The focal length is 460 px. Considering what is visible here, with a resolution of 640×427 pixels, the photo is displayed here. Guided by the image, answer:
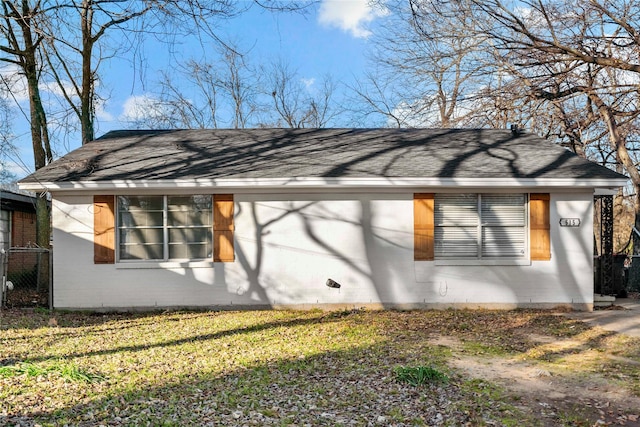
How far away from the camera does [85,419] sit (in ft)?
12.2

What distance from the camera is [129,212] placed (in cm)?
899

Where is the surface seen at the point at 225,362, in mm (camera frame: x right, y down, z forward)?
(-1128, 1779, 5465)

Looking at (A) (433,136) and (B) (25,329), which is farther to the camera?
(A) (433,136)

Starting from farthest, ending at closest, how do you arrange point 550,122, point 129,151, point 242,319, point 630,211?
point 630,211
point 550,122
point 129,151
point 242,319

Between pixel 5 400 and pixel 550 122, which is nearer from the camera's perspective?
pixel 5 400

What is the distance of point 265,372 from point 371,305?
170 inches

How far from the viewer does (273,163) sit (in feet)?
31.1

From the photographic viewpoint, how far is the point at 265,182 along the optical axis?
8680 mm

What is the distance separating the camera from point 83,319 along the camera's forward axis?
8.23 metres

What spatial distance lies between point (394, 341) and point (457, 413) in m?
2.57

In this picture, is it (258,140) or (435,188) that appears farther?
(258,140)

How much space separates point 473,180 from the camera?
862 cm

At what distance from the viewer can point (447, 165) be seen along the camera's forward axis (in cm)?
932

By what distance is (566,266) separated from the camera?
29.7 feet

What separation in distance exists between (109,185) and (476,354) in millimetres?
6881

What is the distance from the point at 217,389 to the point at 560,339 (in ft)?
17.0

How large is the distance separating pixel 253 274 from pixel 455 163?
4691 mm

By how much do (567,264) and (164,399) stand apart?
26.2ft

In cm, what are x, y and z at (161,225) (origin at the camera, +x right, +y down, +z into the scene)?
(-313, 24, 903)

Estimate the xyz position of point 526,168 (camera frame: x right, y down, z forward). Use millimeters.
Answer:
(4113, -896, 9117)

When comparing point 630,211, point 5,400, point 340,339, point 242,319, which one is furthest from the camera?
point 630,211

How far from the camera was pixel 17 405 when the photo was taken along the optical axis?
12.9 feet
